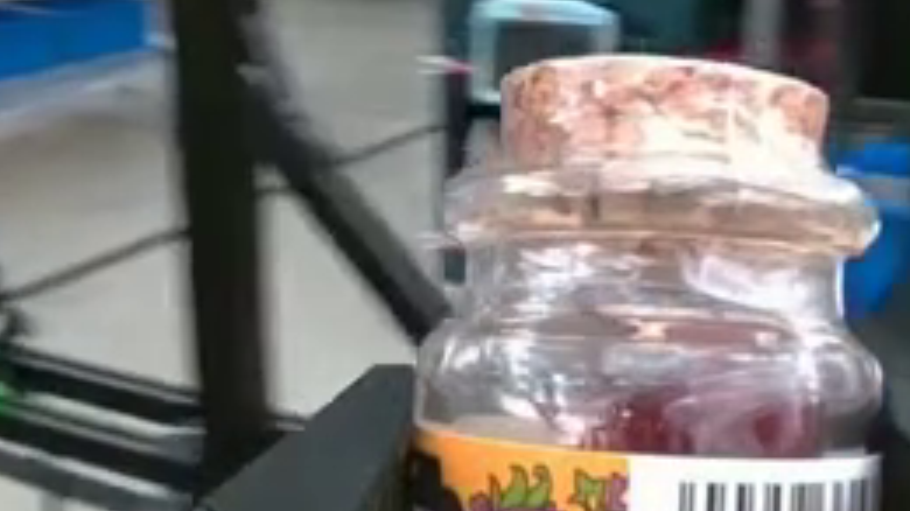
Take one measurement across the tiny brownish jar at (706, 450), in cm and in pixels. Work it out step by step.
Physical span ~ 3.6 cm
Endpoints: (415, 443), (870, 455)
Apparent span = sqrt((870 - 415)**2 + (455 - 443)**2) = 455 px
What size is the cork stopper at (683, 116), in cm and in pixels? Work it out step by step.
Physical span ~ 2.8 cm
Endpoints: (501, 111), (823, 120)
Apparent span = sqrt((823 - 501)**2 + (120 - 111)**2) = 322 px
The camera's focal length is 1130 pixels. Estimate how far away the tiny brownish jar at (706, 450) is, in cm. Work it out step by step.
Distance = focal length * physical span / apparent span = 1130 * 3.6 / 455 = 8.9 cm
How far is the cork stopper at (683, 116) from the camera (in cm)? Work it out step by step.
Distance = focal length * physical span / apparent span = 1130 * 2.8 / 322 = 9.8 cm
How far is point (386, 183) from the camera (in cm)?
370.2
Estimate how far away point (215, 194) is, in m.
0.55
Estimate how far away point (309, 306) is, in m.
2.84
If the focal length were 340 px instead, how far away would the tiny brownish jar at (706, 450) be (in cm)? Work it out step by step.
Distance = focal length * physical span / apparent span = 340 * 3.6 / 455 = 2.7 cm
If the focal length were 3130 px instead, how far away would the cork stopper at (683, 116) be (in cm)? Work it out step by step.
Distance = focal length * physical span / apparent span = 3130 * 2.8 / 322 = 27.2 cm
